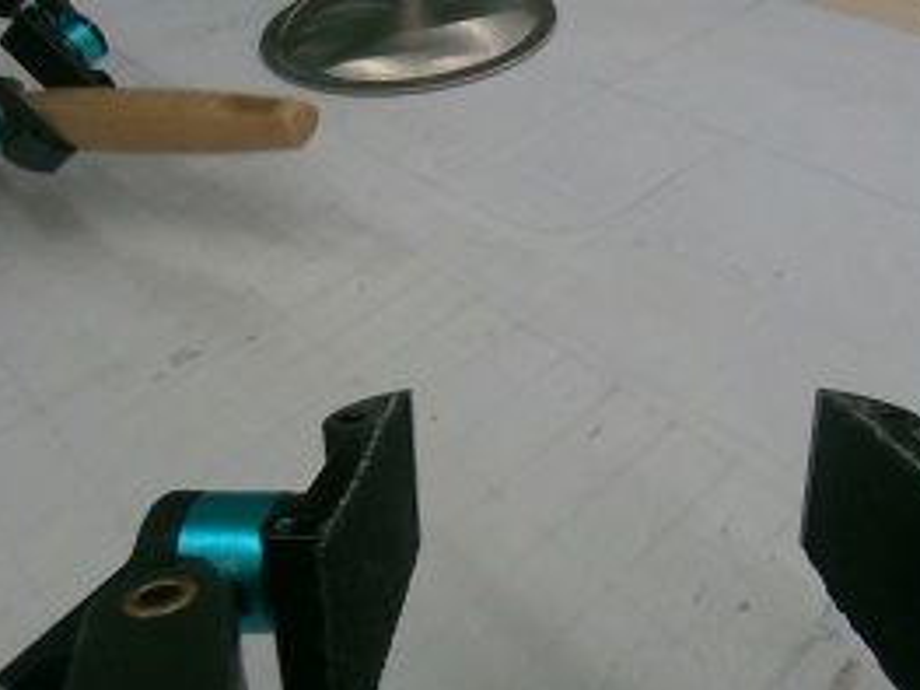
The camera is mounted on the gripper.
the handle at (169, 120) grasp width: 0.019 metres
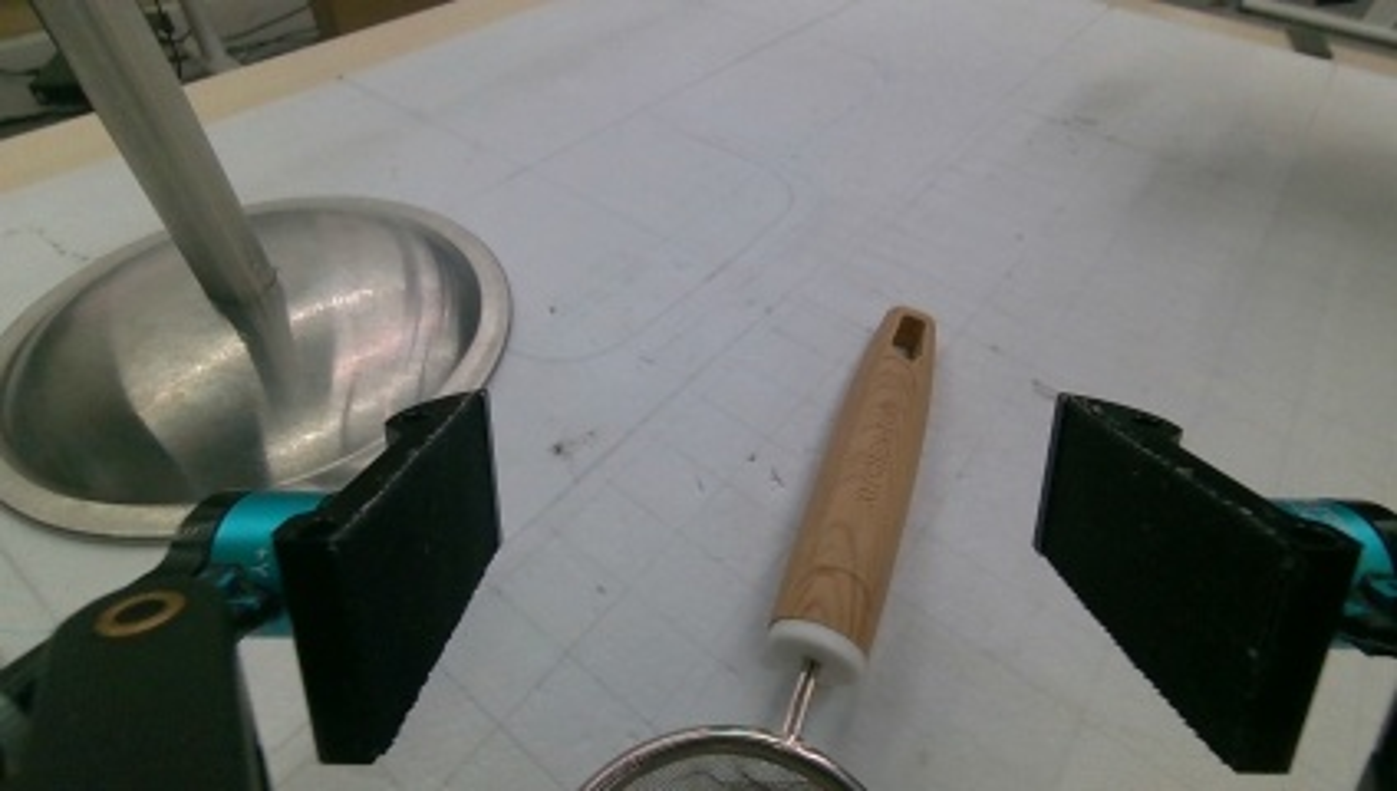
the wooden handle at (861, 489) grasp width: 0.023 metres
